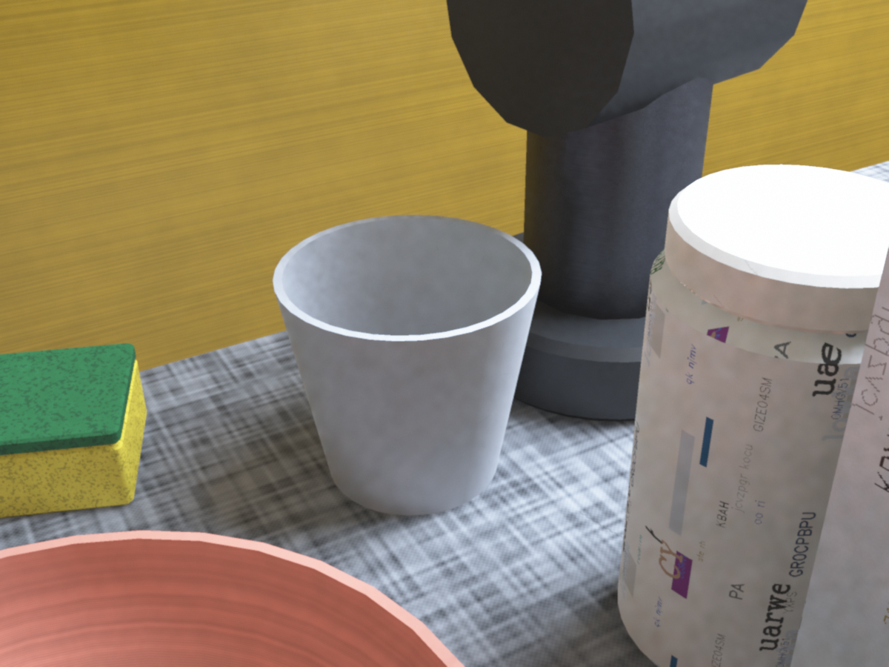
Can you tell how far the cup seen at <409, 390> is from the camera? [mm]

334 mm.

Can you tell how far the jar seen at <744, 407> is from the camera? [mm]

249 mm.

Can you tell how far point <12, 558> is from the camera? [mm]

261 mm.

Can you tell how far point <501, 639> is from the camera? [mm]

325 mm.

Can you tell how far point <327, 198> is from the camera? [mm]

727 mm.

